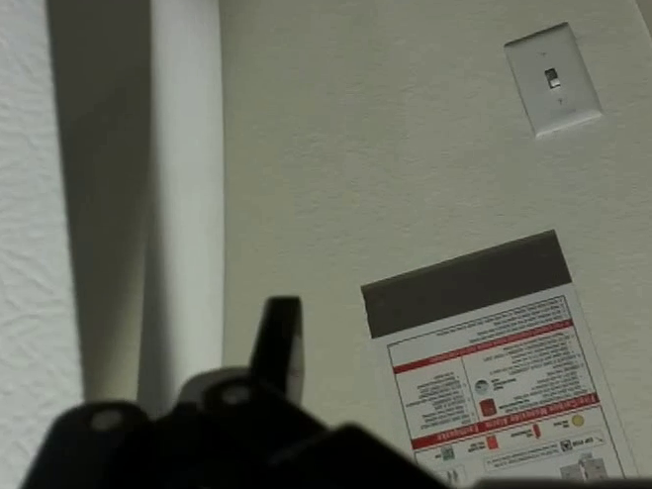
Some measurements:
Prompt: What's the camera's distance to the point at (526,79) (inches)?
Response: Maybe 32.1 in.

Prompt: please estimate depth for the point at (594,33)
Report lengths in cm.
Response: 80.9 cm from the camera.

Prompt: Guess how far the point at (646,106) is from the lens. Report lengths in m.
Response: The point at (646,106) sits about 0.769 m away.

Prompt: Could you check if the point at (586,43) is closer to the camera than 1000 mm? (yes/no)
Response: yes

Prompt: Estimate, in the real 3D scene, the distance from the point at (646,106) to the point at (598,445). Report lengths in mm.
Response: Looks like 364 mm.

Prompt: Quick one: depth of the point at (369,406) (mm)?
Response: Close to 770 mm.

